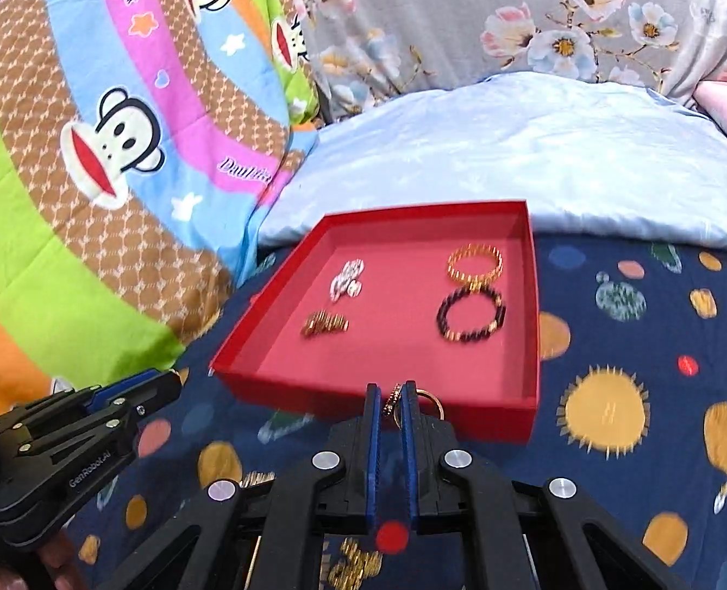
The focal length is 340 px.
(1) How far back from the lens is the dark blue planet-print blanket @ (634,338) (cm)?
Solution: 20.1
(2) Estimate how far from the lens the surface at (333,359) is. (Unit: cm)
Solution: 28.5
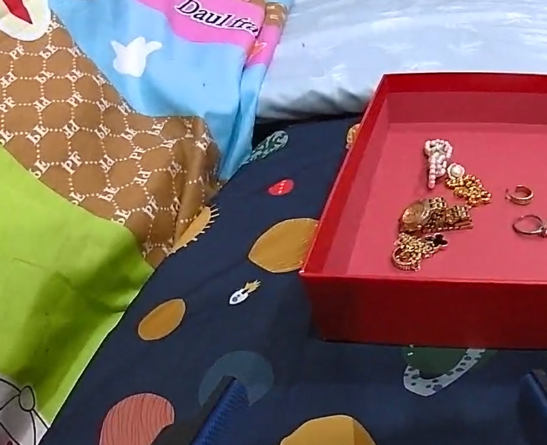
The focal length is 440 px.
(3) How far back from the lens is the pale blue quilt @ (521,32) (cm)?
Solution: 42.2
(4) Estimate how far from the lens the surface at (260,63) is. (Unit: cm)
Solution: 45.7
